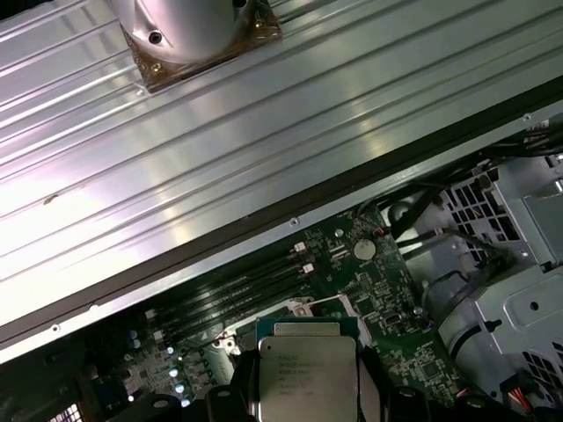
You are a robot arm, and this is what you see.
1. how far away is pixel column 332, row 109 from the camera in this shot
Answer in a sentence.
The camera sees pixel column 332, row 109 at a depth of 37.2 centimeters.
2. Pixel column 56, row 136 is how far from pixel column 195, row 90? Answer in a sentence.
distance from pixel column 195, row 90 to pixel column 56, row 136 is roughly 16.1 centimeters
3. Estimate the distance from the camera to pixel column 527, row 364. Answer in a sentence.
The image puts pixel column 527, row 364 at a depth of 31.5 centimeters.
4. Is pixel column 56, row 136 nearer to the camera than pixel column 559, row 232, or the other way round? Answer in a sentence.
In the depth comparison of pixel column 559, row 232 and pixel column 56, row 136, the closer one is pixel column 559, row 232.
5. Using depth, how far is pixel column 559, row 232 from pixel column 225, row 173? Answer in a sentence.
distance from pixel column 559, row 232 to pixel column 225, row 173 is roughly 29.0 centimeters
